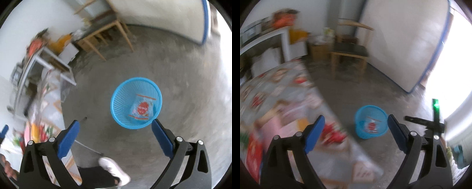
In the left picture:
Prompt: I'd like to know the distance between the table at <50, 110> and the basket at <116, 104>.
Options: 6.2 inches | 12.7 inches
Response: 12.7 inches

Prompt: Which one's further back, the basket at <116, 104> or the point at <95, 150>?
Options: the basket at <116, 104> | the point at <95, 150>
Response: the point at <95, 150>

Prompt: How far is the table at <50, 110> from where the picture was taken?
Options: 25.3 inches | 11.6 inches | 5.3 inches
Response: 11.6 inches

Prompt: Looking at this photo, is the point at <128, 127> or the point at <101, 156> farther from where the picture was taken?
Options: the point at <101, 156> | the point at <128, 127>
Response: the point at <101, 156>

